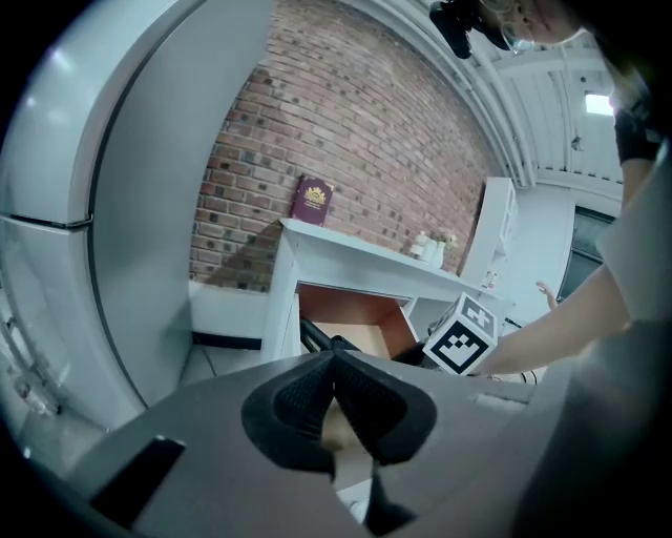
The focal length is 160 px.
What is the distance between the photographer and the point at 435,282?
39.2 centimetres

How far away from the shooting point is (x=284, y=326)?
0.282 metres

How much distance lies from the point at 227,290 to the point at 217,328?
8.92 inches

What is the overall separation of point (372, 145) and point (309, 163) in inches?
15.14

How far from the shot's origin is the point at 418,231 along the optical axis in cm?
106.5

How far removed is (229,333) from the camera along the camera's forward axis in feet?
2.430

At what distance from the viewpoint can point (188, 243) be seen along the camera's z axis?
50.7 cm

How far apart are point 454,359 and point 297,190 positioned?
751mm

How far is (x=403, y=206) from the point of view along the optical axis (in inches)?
37.19

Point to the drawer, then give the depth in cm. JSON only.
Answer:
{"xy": [357, 322], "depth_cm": 41.7}

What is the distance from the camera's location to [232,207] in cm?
60.5

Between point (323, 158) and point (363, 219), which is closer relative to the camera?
point (323, 158)

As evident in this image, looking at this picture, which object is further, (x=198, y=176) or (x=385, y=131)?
(x=385, y=131)

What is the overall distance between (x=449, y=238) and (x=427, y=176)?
47.3 centimetres

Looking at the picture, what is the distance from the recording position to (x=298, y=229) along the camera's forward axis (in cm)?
17.8

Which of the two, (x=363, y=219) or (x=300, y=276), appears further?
(x=363, y=219)

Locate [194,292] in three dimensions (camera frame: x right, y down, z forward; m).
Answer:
(-0.685, 0.111, 0.629)

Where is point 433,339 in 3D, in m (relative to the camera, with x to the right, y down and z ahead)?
(0.122, 0.086, 0.168)
